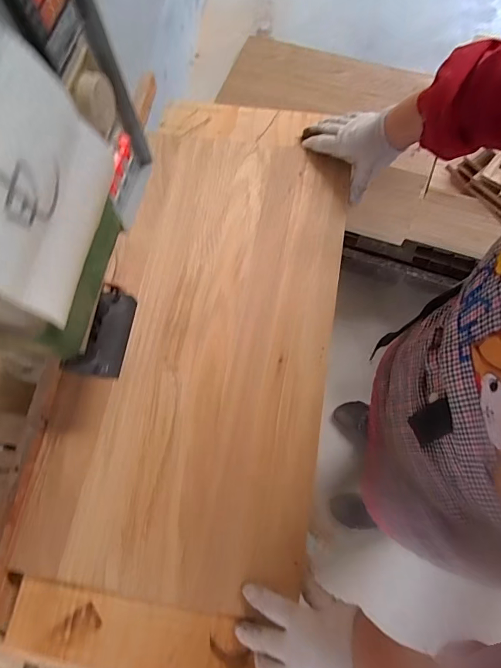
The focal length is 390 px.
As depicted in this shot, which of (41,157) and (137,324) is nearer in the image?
(41,157)

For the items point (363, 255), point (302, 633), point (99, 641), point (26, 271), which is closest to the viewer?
point (26, 271)

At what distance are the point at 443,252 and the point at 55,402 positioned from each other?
1.22 m

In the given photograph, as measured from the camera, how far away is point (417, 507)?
1.538 ft

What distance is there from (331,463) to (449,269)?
2.366 ft

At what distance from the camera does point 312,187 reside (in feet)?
1.95

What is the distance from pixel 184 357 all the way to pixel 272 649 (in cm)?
33.1

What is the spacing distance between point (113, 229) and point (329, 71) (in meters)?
1.11

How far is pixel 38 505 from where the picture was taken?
456 millimetres

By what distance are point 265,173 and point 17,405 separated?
19.44 inches

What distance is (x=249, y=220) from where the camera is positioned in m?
0.59

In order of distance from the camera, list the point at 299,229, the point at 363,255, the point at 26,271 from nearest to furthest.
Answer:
the point at 26,271 → the point at 299,229 → the point at 363,255

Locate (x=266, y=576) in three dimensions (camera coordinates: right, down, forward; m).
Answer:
(0.019, 0.269, 0.419)

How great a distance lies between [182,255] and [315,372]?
9.95 inches

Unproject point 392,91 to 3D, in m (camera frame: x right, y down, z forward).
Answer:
(0.391, -0.659, 1.111)

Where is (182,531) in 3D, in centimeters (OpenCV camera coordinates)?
(-7.7, 22.9, 44.3)

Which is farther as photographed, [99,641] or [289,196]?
[289,196]

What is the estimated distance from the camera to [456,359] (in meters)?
0.31

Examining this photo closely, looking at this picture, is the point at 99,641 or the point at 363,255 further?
the point at 363,255

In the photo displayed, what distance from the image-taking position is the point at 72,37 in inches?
10.11

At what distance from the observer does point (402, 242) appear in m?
1.29

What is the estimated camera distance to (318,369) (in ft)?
1.64

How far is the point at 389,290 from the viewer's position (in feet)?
4.57
